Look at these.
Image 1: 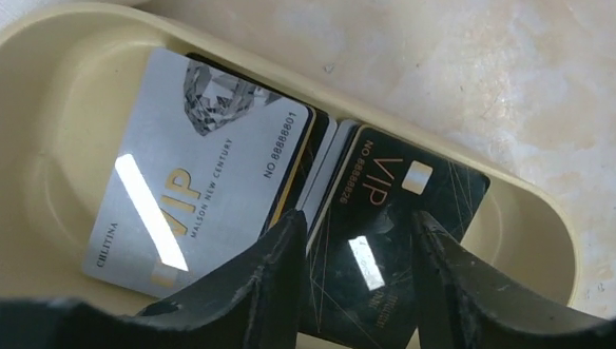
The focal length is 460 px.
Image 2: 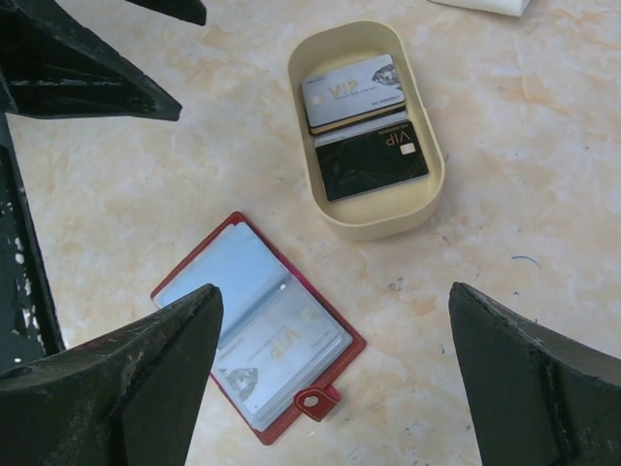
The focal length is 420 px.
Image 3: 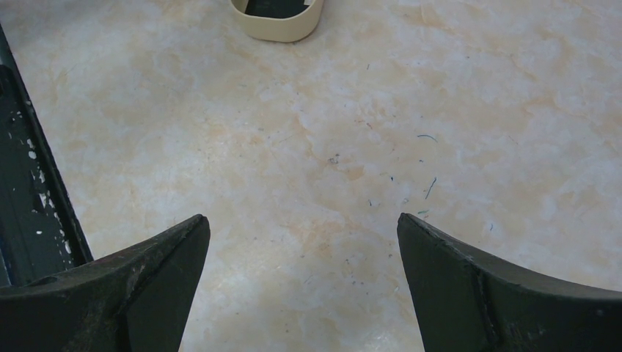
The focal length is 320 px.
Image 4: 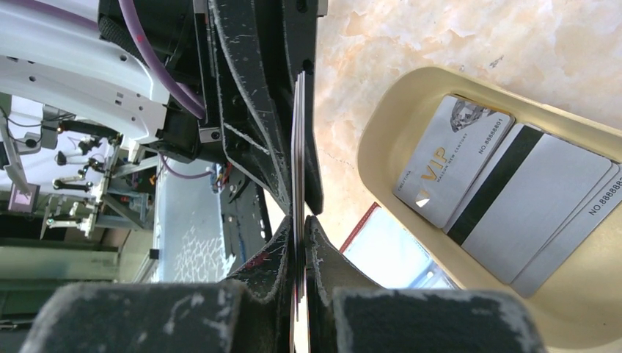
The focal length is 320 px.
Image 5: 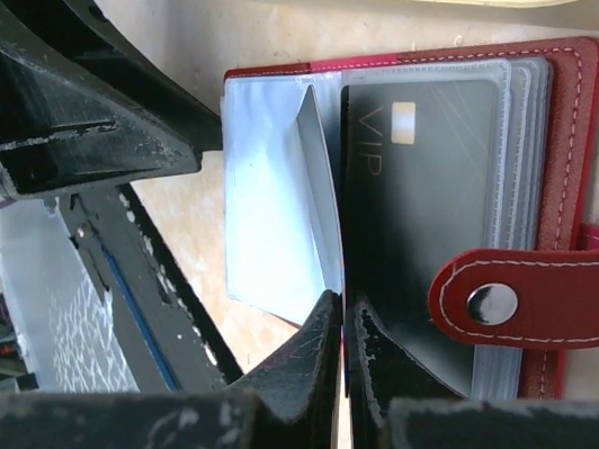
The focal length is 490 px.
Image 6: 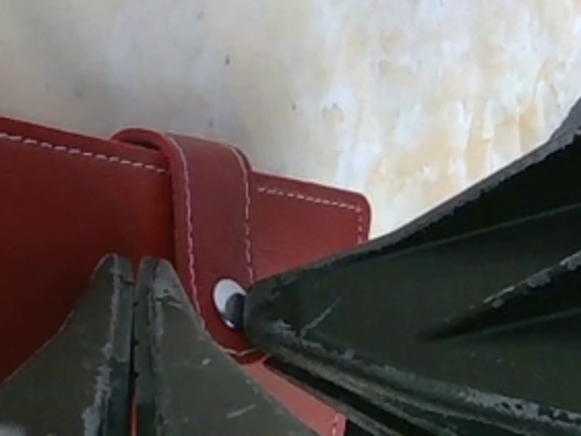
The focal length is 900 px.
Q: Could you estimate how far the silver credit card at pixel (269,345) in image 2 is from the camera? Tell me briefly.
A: The silver credit card at pixel (269,345) in image 2 sits about 0.315 m away.
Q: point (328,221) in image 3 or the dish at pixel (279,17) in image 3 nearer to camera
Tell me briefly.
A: Point (328,221) in image 3 is closer.
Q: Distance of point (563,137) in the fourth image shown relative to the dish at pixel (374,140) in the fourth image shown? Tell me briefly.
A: Somewhere around 0.123 m.
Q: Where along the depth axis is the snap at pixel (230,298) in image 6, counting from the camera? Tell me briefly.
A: Around 0.162 m.
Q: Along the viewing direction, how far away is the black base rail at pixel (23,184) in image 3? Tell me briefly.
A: 0.354 m.
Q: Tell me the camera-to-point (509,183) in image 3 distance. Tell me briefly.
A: That's 0.309 m.
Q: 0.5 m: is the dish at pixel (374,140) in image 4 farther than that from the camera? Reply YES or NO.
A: NO
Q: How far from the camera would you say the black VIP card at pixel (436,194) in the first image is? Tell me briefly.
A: It's 0.166 m away.
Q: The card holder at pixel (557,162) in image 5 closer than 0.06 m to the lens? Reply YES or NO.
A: NO
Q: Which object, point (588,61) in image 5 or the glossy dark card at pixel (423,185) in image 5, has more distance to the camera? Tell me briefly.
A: The glossy dark card at pixel (423,185) in image 5 is the farther one.
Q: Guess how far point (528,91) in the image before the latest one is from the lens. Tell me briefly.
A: 0.102 m or so.
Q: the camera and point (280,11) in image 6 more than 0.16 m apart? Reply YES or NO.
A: YES
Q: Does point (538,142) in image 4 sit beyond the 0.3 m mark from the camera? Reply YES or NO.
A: NO
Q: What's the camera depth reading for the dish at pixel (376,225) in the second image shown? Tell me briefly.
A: Depth: 0.303 m.
